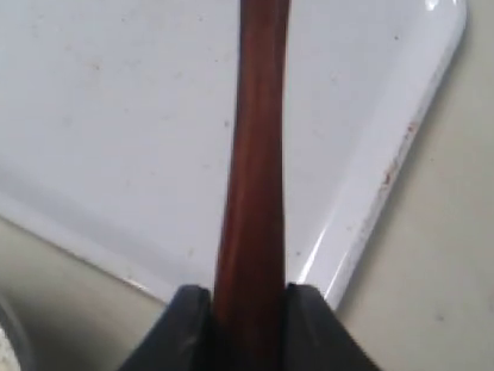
<question>right shift needed to reach the tray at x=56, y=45? Reply YES or NO.</question>
<answer>NO</answer>
<question>Would the gripper still be short of the tray after advancing 100 mm in the direction it points? Reply YES or NO.</question>
<answer>YES</answer>
<question>how about the tray, up or down from the gripper's centerline in the gripper cam?</question>
<answer>Up, in the image.</answer>
